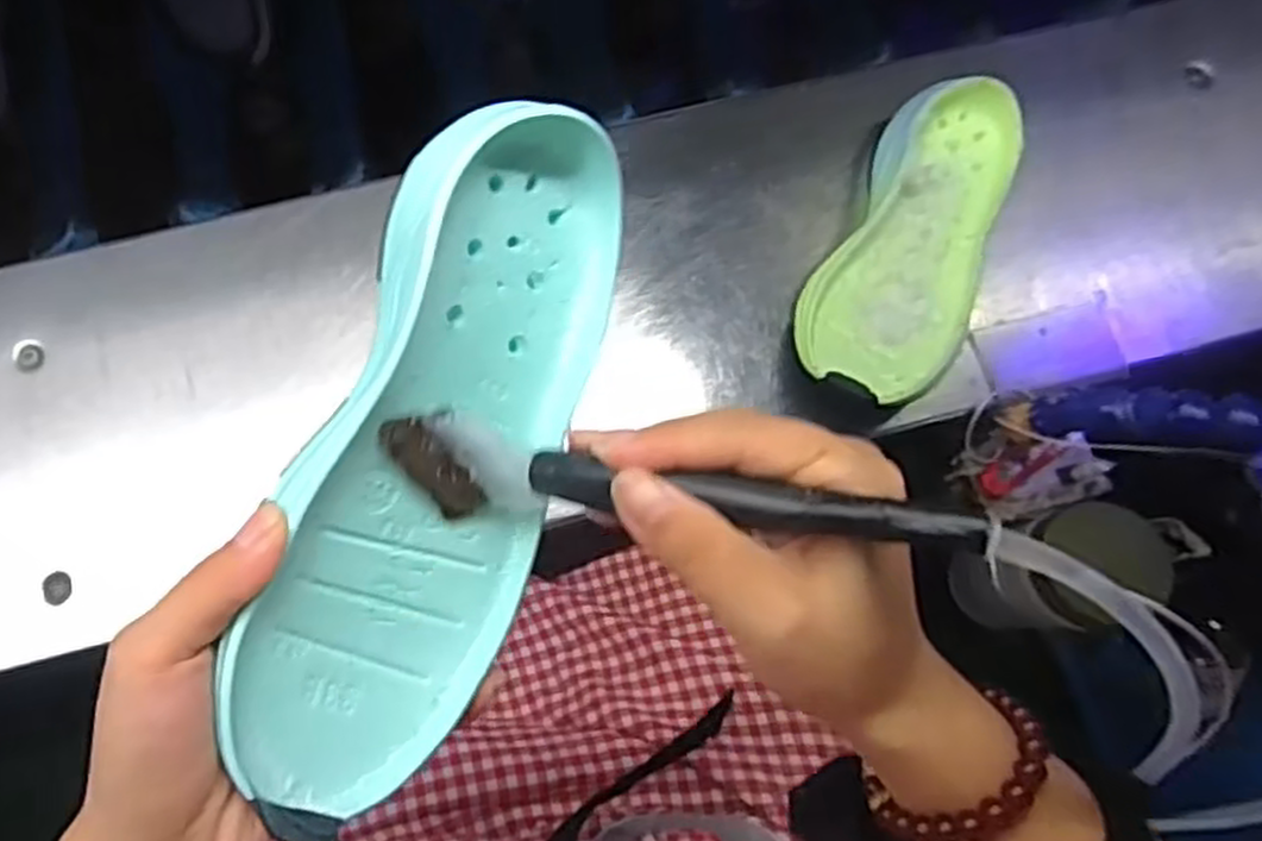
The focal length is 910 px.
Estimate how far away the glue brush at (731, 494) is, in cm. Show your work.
Edges: (377, 438), (980, 551)
Actual span across the line of sight ≈ 17.4 cm
Span in pixels = √((980 − 377)² + (551 − 438)²) = 613 px
Distance from the camera = focal length × actual span / span in pixels = 910 × 17.4 / 613 = 25.8 cm
